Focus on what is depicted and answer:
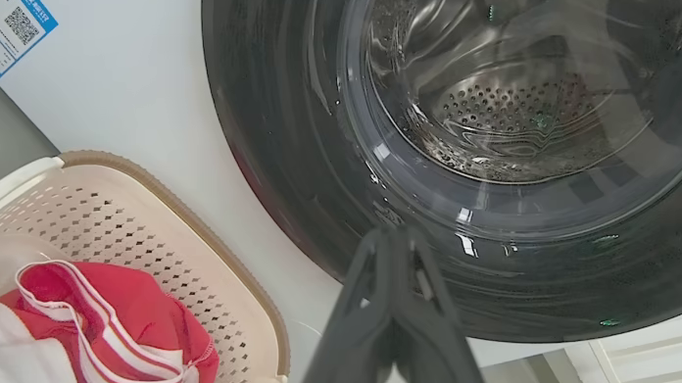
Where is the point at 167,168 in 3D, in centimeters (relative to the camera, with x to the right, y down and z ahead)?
(-15.9, -2.1, 46.7)

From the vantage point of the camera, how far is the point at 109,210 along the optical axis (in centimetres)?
44.5

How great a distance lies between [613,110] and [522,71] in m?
0.08

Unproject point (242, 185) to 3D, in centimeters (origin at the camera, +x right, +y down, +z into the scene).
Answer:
(-8.8, -0.6, 45.5)

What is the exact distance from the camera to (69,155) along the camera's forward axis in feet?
1.27

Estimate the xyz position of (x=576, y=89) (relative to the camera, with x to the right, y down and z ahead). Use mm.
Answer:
(185, -80, 354)

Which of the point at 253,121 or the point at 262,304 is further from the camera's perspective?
the point at 262,304

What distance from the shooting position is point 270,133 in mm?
378

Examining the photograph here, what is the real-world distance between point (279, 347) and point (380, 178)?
0.654 feet

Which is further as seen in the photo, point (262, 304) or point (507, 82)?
point (262, 304)

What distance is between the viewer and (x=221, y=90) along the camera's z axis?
0.37 meters

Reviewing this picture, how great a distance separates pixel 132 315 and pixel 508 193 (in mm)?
322

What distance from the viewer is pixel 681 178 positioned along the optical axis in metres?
0.33

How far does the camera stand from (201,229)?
1.505 feet

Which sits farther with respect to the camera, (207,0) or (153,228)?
(153,228)

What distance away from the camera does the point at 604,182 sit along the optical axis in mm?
377

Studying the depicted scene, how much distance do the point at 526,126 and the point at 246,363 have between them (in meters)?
0.34

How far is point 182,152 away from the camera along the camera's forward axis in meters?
0.45

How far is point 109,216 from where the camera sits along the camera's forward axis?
1.477 feet

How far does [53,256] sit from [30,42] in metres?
0.19

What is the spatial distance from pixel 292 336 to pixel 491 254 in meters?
0.26
